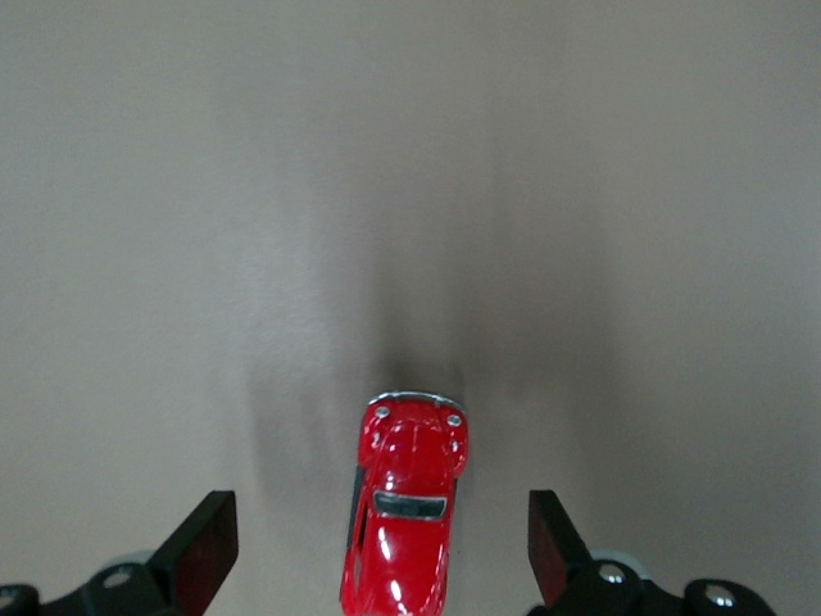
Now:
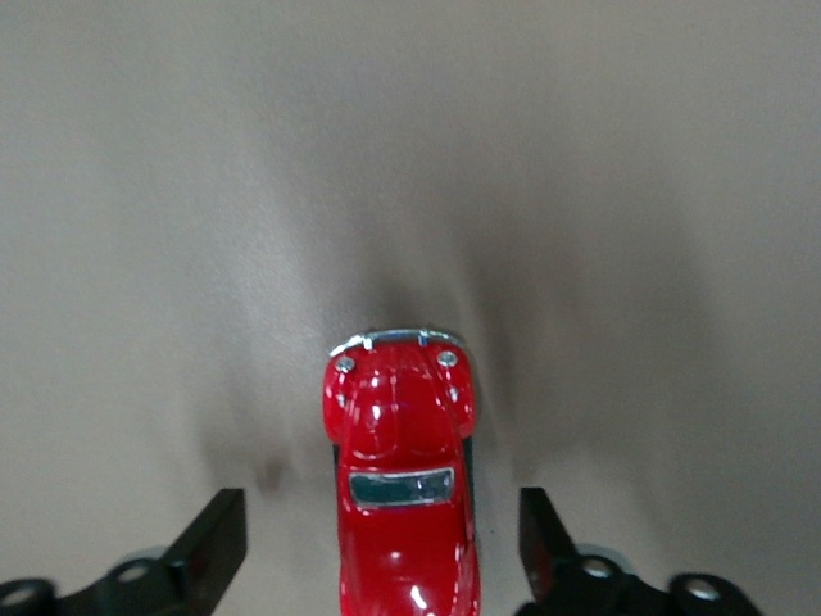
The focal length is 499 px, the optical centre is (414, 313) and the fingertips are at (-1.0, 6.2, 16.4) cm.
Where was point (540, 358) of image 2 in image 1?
[509, 421]
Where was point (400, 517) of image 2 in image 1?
[405, 527]
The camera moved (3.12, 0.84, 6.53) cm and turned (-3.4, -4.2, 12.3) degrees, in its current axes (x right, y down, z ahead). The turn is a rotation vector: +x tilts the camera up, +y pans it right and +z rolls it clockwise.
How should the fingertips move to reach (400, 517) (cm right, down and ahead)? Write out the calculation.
Same point in image 1: (405, 527)
Lens distortion: small
With the camera's turn undone = (405, 527) rotated by (3.4, 4.2, -12.3) degrees = (483, 487)
Shift in x = 483 − 400 = 83 px
Pixels from centre = 483 − 414 = 69 px
Depth = (focal length × move right − pixels from centre × move ahead) / shift = (499 × 3.12 − 69 × 6.53) / 83 = (1556.88 − 450.57) / 83 = 1106.31 / 83 = 13.3 cm
Right of the camera = (x − centre x) × depth / focal length = (400 − 414) × 13.3 / 499 = -0.4 cm
Down from the camera = (y − centre y) × depth / focal length = (517 − 313) × 13.3 / 499 = 5.4 cm
From the fingertips = (right, down, depth) − fingertips = (-0.4, 5.4, 13.3) − (-1.0, 6.2, 16.4) = (0.6, -0.8, -3.1) cm
Between the fingers? maybe
